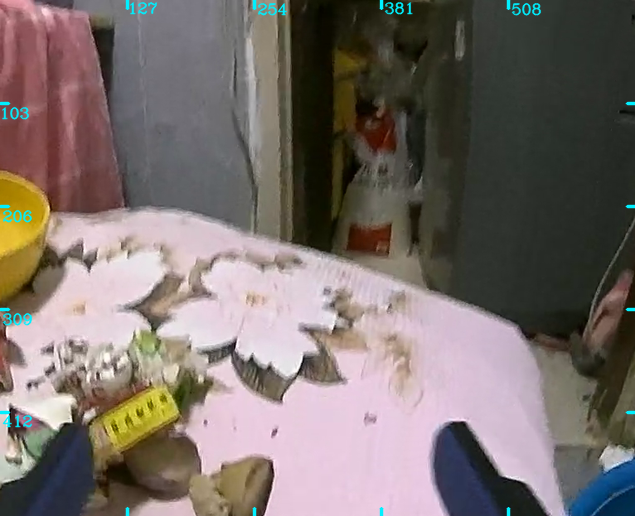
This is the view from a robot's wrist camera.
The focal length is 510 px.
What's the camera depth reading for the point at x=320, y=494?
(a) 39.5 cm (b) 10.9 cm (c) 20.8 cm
(c)
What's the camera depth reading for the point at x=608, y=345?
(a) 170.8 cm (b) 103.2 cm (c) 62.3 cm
(b)
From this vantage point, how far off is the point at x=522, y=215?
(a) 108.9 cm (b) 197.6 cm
(a)
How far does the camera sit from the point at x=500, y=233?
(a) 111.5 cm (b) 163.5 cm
(a)
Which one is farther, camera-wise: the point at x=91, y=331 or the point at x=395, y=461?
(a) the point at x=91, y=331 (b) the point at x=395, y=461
(a)
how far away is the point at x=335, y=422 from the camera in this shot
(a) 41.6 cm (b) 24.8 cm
(b)
